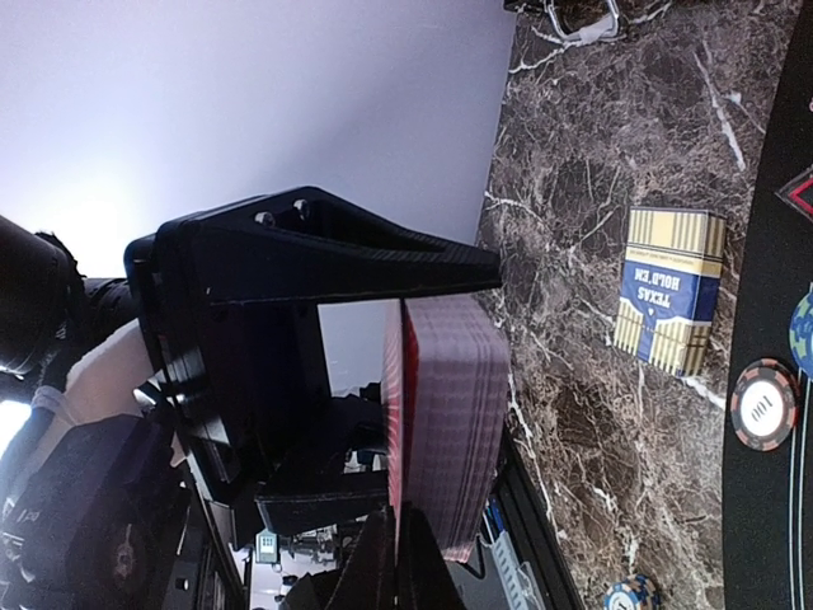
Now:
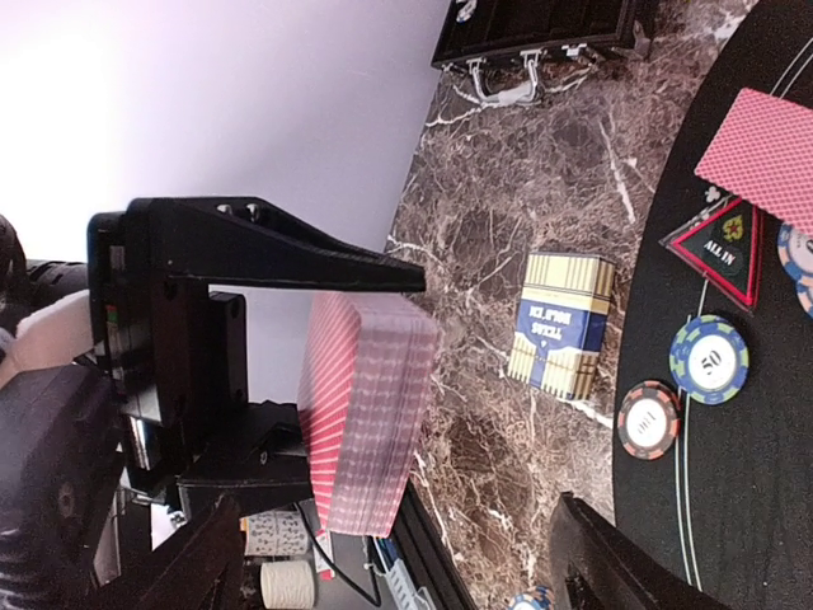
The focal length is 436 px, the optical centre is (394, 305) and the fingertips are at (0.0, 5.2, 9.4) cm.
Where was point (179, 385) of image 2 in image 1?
[246, 403]
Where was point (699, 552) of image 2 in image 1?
[806, 559]
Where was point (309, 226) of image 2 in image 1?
[370, 215]
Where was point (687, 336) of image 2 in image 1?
[809, 309]
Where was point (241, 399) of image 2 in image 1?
[323, 396]
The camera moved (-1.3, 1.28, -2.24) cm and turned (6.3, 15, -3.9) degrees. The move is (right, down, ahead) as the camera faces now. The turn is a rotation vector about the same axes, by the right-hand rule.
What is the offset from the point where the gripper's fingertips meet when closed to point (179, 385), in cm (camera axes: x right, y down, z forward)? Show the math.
In image 1: (246, 403)
Lens distortion: noticeable, but triangulation still works here
With the camera's turn undone = (246, 403) rotated by (-6.3, -15, 3.9) degrees = (85, 457)
Disparity in x = 85 - 179 = -94 px
Pixels from centre = 85 - 394 = -309 px
Depth = (focal length * move right - pixels from centre * move ahead) / disparity = (436 * (-1.3) - (-309) * (-2.24)) / (-94) = (-566.8 - 692.16) / (-94) = -1258.96 / (-94) = 13.4 cm
Right of the camera: about -7.3 cm
Down from the camera: about 2.7 cm
From the fingertips = (right, down, depth) - fingertips = (-7.3, 2.7, 13.4) - (0.0, 5.2, 9.4) = (-7.3, -2.5, 4.0) cm
Between the fingers? no
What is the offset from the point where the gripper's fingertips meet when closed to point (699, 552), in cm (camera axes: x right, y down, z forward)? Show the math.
In image 1: (806, 559)
Lens distortion: too large to triangulate
Depth: about 15.9 cm
Right of the camera: about 15.5 cm
Down from the camera: about 12.5 cm
From the fingertips = (right, down, depth) - fingertips = (15.5, 12.5, 15.9) - (0.0, 5.2, 9.4) = (15.5, 7.3, 6.5) cm
Between the fingers? no
